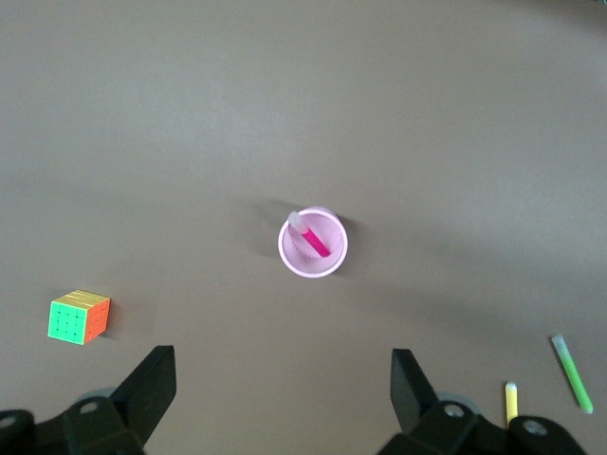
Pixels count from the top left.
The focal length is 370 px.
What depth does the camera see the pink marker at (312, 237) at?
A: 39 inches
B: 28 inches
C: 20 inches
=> C
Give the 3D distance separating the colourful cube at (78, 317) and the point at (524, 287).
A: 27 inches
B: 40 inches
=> A
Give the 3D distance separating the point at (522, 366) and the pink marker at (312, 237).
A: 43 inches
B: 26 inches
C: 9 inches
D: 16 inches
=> D
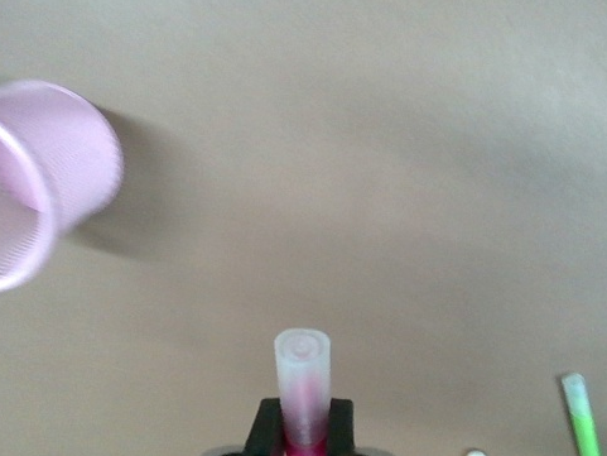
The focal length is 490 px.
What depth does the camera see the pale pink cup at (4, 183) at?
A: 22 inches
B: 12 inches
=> B
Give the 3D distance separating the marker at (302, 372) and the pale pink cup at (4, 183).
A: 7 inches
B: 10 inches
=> B
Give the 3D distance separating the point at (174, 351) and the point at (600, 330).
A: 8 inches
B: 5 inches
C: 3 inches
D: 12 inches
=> D
